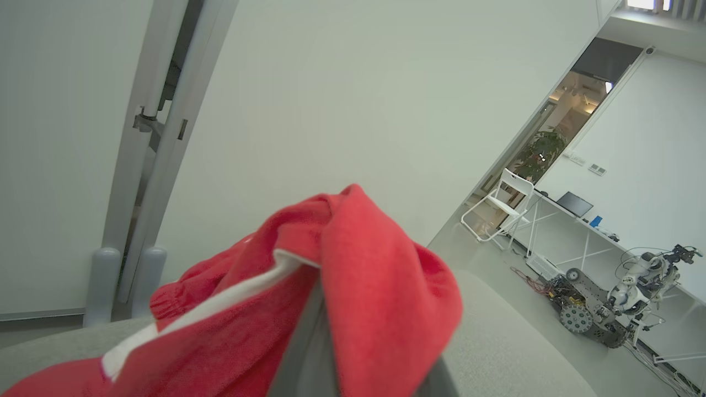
real distance the red white-striped garment at (353, 287) to the surface at (542, 144)	4.416 m
the red white-striped garment at (353, 287) distance to camera	0.067 m
measured depth of the seat at (496, 342)	0.580 m
depth difference (the surface at (542, 144) farther than the surface at (125, 189))	3.166 m
